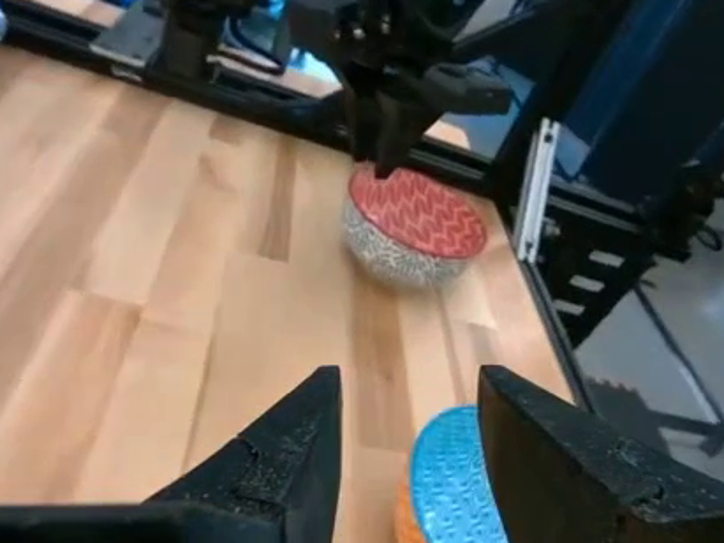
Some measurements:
> Pixel x=265, y=346 vs pixel x=36, y=476: is the first one farther from the camera?
yes
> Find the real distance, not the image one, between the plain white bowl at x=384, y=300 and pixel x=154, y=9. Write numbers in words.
no plain white bowl in this image
> Find the distance between pixel x=238, y=152 and the camera. Write numbers in words.
five hundred forty-nine millimetres
